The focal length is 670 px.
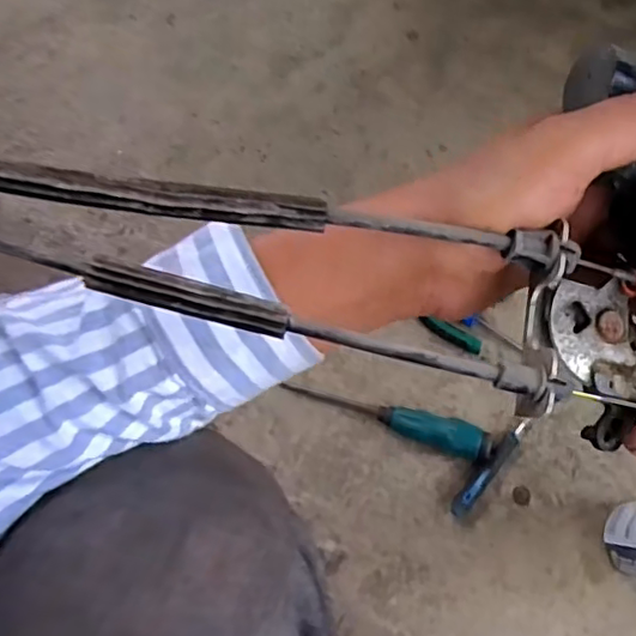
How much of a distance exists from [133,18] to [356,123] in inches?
12.63

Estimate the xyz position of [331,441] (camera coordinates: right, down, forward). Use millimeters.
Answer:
(15, 115, 658)

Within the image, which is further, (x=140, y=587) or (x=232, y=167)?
(x=232, y=167)

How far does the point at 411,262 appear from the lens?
0.757ft

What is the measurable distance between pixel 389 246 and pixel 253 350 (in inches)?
2.47

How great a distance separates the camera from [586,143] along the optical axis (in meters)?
0.204

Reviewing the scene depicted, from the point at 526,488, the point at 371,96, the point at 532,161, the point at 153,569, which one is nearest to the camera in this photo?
the point at 532,161

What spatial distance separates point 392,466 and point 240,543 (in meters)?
0.407

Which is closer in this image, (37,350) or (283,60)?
(37,350)

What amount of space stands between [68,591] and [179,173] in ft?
1.961

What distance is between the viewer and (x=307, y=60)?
30.94 inches

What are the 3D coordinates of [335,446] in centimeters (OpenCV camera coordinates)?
(2.0, 12.0, 65.7)

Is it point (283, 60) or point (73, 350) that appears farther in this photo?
point (283, 60)

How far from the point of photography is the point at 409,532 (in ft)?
2.029

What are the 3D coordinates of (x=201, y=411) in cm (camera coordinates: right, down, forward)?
(-4.3, 3.5, 27.1)

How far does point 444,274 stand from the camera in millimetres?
235

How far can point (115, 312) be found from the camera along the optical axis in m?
0.247

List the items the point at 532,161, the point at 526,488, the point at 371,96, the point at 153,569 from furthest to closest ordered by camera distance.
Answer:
1. the point at 371,96
2. the point at 526,488
3. the point at 153,569
4. the point at 532,161

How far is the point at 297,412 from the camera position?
667 mm

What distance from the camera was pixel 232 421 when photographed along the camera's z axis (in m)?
0.678

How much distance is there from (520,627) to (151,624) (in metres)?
0.453

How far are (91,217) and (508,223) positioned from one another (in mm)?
644

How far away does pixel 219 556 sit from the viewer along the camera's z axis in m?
0.239
